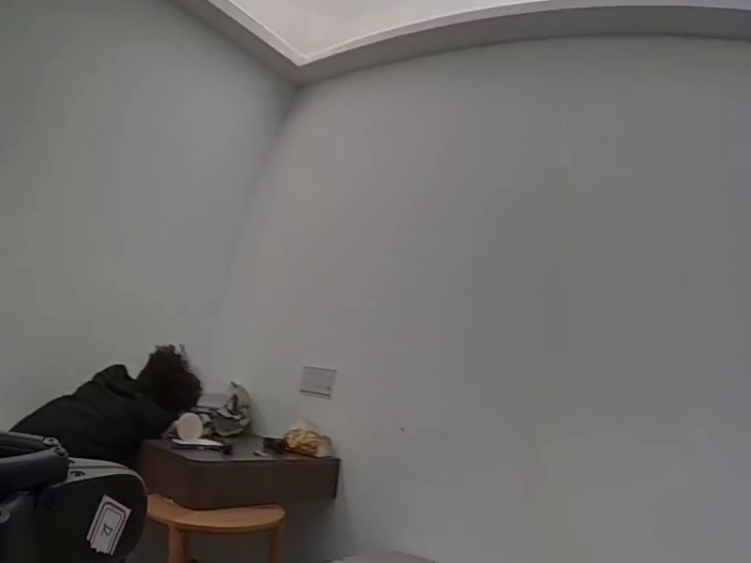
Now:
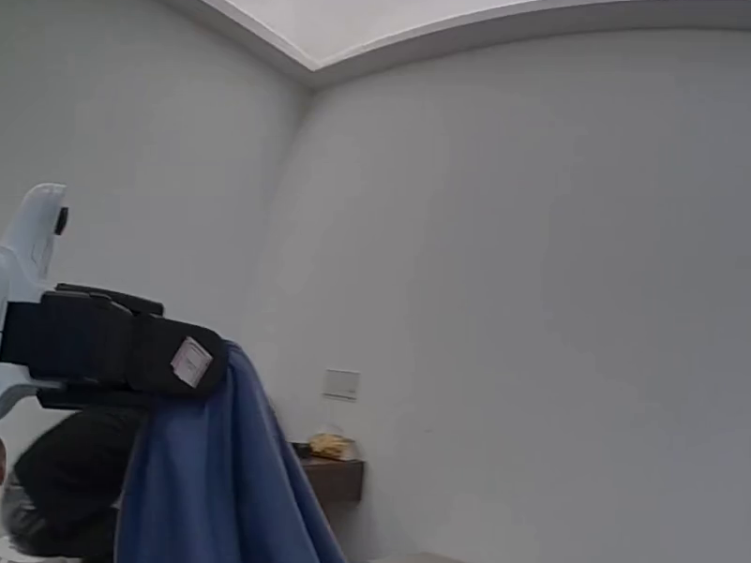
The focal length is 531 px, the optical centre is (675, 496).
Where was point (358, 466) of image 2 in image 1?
[333, 462]
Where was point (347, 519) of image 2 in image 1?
[321, 516]
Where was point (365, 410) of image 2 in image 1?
[340, 407]
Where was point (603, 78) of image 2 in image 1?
[587, 82]
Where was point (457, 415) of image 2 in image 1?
[431, 414]
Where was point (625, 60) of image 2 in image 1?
[610, 65]
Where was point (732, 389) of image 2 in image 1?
[705, 393]
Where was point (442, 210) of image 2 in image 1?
[423, 209]
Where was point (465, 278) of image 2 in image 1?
[443, 278]
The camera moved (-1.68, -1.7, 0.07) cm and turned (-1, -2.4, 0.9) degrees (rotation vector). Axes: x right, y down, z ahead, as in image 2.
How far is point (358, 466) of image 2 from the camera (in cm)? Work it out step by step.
Match in image 1: (333, 462)
Lens distortion: too large to triangulate
Estimated depth ≈ 159.9 cm
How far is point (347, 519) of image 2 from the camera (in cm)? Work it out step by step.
Match in image 1: (321, 516)
Lens distortion: too large to triangulate
Estimated depth ≈ 167.0 cm
